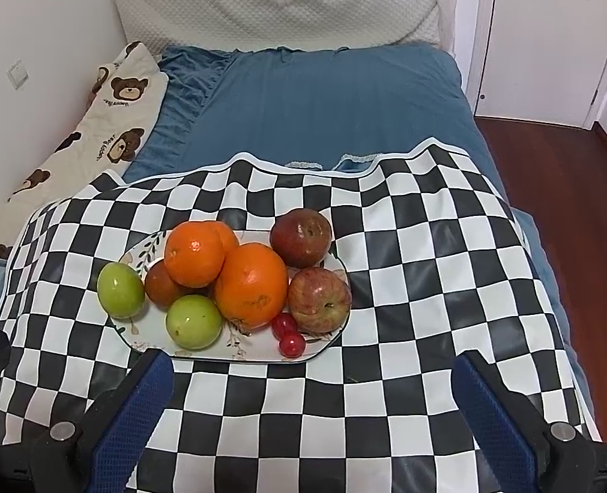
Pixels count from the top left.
closer one? the spot at pixel (373,357) / the spot at pixel (335,146)
Format: JSON -> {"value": "spot at pixel (373,357)"}
Is the spot at pixel (380,124) less than 25 in out from the lens? Format: JSON -> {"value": false}
Give me the difference in range between the spot at pixel (601,291) and the spot at pixel (248,378), the first being farther. (in inches) Format: JSON -> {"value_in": 30}
Estimate the camera's range to the spot at pixel (477,58). (in inches) Format: JSON -> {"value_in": 60}
Tell me the distance between the camera and the spot at pixel (182,204). (in inches) Format: JSON -> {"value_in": 18}
Between the spot at pixel (248,378) and the spot at pixel (380,124), how far is it? (in inches) Format: JSON -> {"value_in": 38}
